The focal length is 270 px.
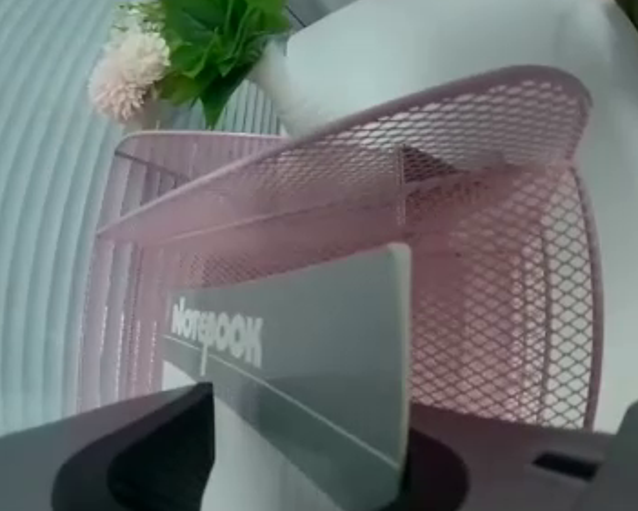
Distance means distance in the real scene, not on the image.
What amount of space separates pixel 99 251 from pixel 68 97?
0.618 feet

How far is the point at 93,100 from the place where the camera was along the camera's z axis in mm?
170

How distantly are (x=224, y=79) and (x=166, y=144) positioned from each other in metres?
0.079

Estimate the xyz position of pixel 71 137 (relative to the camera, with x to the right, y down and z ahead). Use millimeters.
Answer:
(-263, -134, 210)

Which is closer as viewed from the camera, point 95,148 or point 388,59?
point 95,148

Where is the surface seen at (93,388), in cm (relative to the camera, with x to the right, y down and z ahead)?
(-22.1, 13.8, 20.2)

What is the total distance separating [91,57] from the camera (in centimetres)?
21.9

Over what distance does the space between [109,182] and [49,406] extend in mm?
252

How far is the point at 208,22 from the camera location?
203 mm

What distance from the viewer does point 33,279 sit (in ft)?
0.586

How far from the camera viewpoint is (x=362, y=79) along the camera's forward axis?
0.441 metres

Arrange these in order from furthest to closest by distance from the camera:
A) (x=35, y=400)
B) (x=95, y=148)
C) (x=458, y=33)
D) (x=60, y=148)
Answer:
(x=458, y=33), (x=95, y=148), (x=60, y=148), (x=35, y=400)

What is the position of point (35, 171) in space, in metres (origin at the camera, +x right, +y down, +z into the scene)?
(-0.280, -0.088, 0.180)

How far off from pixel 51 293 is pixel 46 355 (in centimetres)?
6.6

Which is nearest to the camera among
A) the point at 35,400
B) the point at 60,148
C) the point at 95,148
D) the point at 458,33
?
the point at 35,400

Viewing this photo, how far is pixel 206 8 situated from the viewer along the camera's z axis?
19.3 cm

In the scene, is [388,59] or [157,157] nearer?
[157,157]

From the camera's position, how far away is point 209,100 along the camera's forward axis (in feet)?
0.703

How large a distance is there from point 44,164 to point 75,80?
0.373 feet

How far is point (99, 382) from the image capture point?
0.676ft

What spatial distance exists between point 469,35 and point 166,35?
0.450 metres

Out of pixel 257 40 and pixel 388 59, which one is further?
pixel 388 59

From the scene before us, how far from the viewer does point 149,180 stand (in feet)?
0.829
